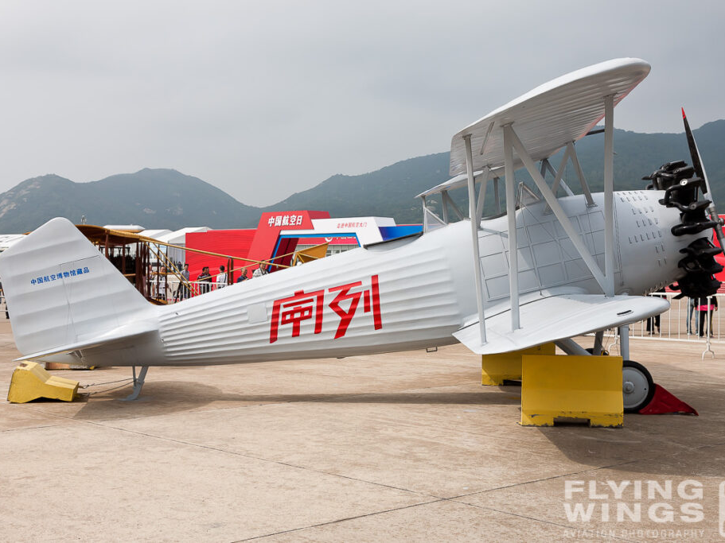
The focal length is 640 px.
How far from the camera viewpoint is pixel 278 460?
17.2 feet

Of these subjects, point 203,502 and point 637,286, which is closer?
point 203,502

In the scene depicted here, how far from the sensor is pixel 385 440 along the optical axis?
5.90 metres

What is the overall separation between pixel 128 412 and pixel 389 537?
4688 mm

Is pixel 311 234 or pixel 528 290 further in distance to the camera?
pixel 311 234

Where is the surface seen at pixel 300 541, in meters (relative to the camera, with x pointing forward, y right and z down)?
(3.51, -0.34, 1.47)

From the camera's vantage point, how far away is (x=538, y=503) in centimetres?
412

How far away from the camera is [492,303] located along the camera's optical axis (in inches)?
291

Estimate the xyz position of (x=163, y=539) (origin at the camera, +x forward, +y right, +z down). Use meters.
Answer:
(3.52, -1.08, 1.46)

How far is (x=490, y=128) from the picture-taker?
20.7ft

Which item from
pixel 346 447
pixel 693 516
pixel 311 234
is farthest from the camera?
pixel 311 234

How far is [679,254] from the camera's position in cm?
745

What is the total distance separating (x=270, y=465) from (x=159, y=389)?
435cm

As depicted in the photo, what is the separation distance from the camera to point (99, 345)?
7.29 meters

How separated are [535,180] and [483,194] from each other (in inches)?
64.4

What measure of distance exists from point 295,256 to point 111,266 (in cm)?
979

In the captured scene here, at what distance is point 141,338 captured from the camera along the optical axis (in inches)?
301

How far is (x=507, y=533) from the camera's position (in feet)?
11.8

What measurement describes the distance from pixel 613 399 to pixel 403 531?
3.38 meters

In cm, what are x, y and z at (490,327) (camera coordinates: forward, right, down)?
(696, 139, 61)

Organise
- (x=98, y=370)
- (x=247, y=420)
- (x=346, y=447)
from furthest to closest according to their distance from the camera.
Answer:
(x=98, y=370)
(x=247, y=420)
(x=346, y=447)

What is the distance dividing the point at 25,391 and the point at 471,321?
214 inches
